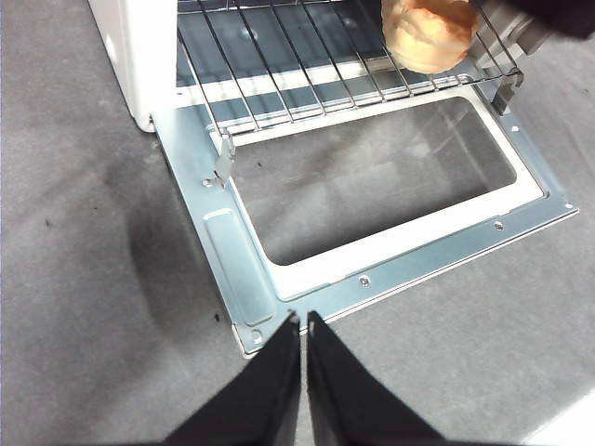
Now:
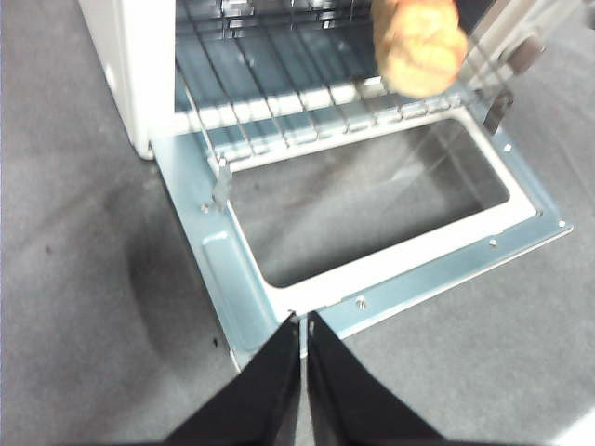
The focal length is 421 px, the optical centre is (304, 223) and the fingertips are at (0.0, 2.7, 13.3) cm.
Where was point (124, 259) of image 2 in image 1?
[124, 234]
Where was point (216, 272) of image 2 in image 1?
[218, 248]
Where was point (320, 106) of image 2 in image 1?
[326, 81]
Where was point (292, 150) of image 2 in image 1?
[297, 125]
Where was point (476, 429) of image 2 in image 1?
[476, 407]
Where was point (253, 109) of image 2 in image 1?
[257, 82]
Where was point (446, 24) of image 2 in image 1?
out of view
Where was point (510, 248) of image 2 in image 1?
[516, 229]
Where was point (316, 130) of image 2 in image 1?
[322, 105]
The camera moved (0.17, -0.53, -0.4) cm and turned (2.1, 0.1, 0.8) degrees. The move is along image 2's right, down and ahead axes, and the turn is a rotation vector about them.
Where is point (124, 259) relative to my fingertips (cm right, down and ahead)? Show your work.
Same point in image 1: (124, 234)
Lens distortion: small
With the camera's turn undone = (124, 234) rotated by (-2.1, -0.1, -0.8) degrees = (123, 252)
Parallax in y = 252 − 259 = -7 px, too small to triangulate
Estimated depth ≈ 27.9 cm
Right of the camera = (x − centre x) × depth / focal length = (124 − 304) × 27.9 / 421 = -11.9 cm
Down from the camera = (y − centre y) × depth / focal length = (259 − 223) × 27.9 / 421 = 2.4 cm
From the fingertips = (right, down, depth) − fingertips = (-11.9, 2.4, 27.9) − (0.0, 2.7, 13.3) = (-11.9, -0.3, 14.6) cm
Would the fingertips close on that exact spot? no
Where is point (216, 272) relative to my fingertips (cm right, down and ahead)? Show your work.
Same point in image 1: (218, 248)
Lens distortion: small
With the camera's turn undone = (218, 248) rotated by (-2.1, -0.1, -0.8) degrees = (217, 265)
Parallax in y = 265 − 272 = -7 px, too small to triangulate
Estimated depth ≈ 24.8 cm
Right of the camera = (x − centre x) × depth / focal length = (216 − 304) × 24.8 / 421 = -5.2 cm
Down from the camera = (y − centre y) × depth / focal length = (272 − 223) × 24.8 / 421 = 2.9 cm
From the fingertips = (right, down, depth) − fingertips = (-5.2, 2.9, 24.8) − (0.0, 2.7, 13.3) = (-5.2, 0.2, 11.5) cm
Would the fingertips close on that exact spot? no
